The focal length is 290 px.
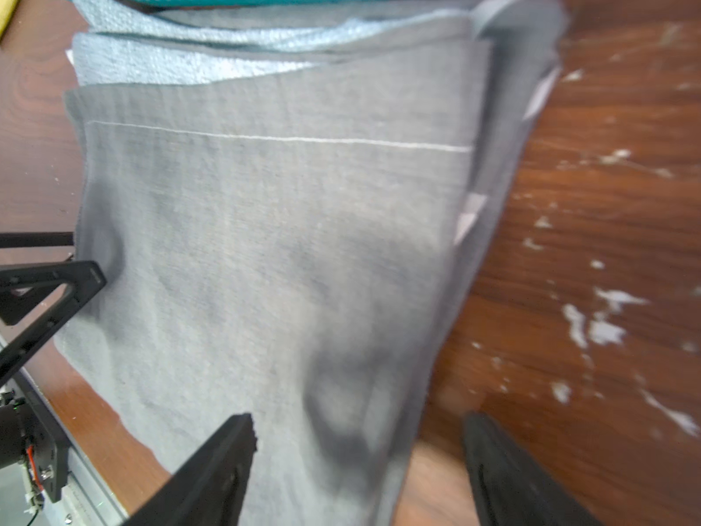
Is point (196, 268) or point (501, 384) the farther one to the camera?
point (196, 268)

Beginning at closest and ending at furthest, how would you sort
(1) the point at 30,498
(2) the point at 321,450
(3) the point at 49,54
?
(2) the point at 321,450 → (3) the point at 49,54 → (1) the point at 30,498

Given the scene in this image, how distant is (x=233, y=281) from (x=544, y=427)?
0.119 metres

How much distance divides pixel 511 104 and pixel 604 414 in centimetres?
8.4

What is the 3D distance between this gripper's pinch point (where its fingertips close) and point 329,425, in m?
0.025

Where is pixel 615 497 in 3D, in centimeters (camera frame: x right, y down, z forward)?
(7.2, 5.9, 8.3)

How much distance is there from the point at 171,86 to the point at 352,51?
3.74 inches

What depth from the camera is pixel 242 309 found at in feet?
0.403

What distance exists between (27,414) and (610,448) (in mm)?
501

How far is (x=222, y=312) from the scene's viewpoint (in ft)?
0.422

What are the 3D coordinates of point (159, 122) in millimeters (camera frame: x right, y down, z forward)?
(-94, -64, 140)

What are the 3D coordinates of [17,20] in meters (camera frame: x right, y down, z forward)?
(-0.388, -0.262, 0.325)

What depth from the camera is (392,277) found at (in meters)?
0.099

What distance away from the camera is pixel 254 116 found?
10.9cm

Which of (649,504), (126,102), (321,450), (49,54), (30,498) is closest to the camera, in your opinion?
(649,504)

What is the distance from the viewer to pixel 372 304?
103mm

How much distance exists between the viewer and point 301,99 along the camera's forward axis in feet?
0.319

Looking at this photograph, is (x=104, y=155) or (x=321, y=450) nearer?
(x=321, y=450)

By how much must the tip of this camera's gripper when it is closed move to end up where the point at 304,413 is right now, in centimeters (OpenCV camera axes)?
(-1.5, 0.7, 2.6)

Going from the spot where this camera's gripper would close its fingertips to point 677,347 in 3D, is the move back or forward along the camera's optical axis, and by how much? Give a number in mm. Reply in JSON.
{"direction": "back", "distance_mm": 18}

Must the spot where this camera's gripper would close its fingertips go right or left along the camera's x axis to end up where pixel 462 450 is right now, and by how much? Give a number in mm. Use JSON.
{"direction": "right", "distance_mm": 41}

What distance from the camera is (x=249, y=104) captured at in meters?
0.109

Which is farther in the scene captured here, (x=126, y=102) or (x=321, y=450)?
(x=126, y=102)

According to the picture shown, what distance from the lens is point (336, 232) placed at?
9.9cm

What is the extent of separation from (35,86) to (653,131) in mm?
488

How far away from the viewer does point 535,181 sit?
9.0cm

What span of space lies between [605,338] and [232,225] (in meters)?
0.129
